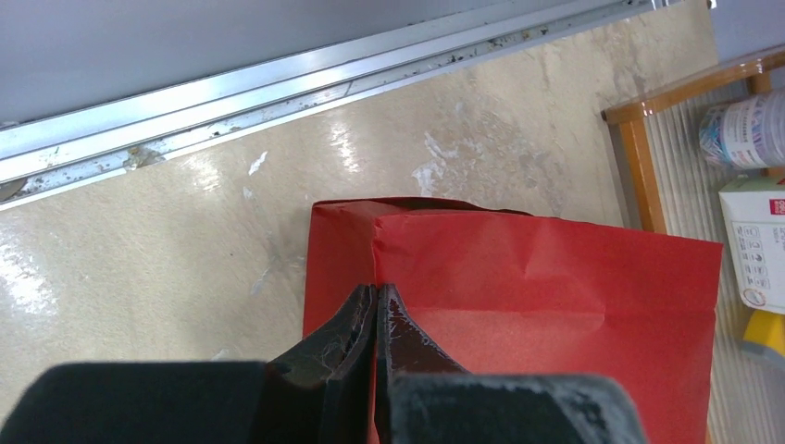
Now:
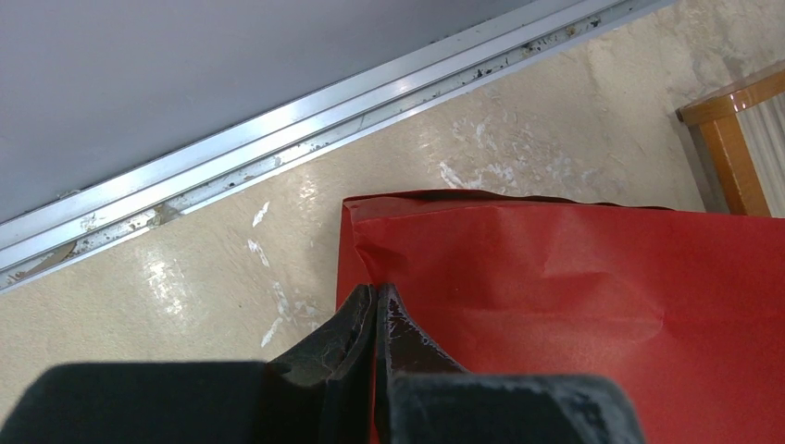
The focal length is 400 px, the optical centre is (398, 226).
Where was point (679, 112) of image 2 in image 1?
[603, 112]
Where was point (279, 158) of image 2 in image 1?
[266, 113]
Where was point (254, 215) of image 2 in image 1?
[250, 164]
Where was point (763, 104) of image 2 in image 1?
[658, 114]
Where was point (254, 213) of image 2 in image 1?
[250, 161]
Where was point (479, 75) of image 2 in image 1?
[453, 60]
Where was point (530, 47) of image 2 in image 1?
[494, 43]
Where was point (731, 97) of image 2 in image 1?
[643, 104]
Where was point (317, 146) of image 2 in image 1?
[306, 105]
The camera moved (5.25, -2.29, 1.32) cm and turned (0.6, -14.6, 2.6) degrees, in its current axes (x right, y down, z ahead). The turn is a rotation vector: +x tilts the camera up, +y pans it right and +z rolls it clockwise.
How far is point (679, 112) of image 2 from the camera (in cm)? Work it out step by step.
Same point in image 1: (603, 112)
Lens distortion: small
Corrected for the turn = (603, 112) rotated by (-0.6, 14.6, -2.6) degrees = (747, 82)
Disparity in x = 747 - 679 = 68 px
Pixels from centre = 747 - 398 = 349 px
Depth = (focal length * move right - pixels from centre * move ahead) / disparity = (400 * 5.25 - 349 * 1.32) / 68 = (2100 - 460.68) / 68 = 1639.32 / 68 = 24.1 cm
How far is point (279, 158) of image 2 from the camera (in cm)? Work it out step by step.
Same point in image 1: (266, 113)
Lens distortion: small
Corrected for the turn = (266, 113) rotated by (-0.6, 14.6, -2.6) degrees = (368, 127)
Disparity in x = 368 - 279 = 89 px
Pixels from centre = 368 - 398 = -30 px
Depth = (focal length * move right - pixels from centre * move ahead) / disparity = (400 * 5.25 - (-30) * 1.32) / 89 = (2100 - (-39.6)) / 89 = 2139.6 / 89 = 24.0 cm
